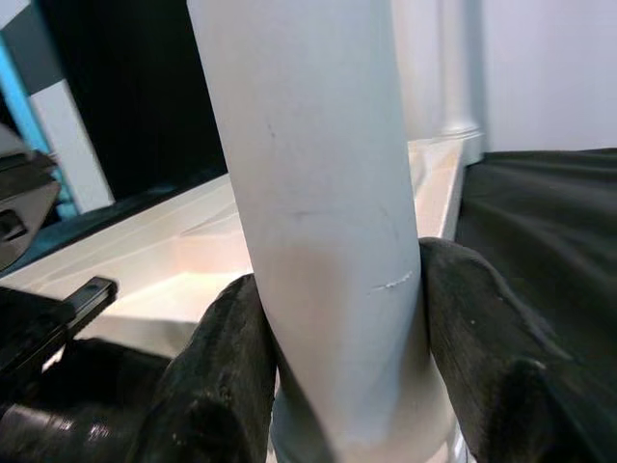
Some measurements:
Tell me if the spot at 360,356 is beyond 4 cm from the camera.
yes

between the spot at 478,140 and the spot at 377,52 which is further from camera
the spot at 478,140

Can you tell how far the spot at 237,337 is from the camera? Give it in centimeters.
6.9 cm

Let me know the depth of the spot at 410,437. Give it in centimeters.
7.9 cm

Depth to the spot at 387,202, please. Give it in centimeters.
7.0 cm

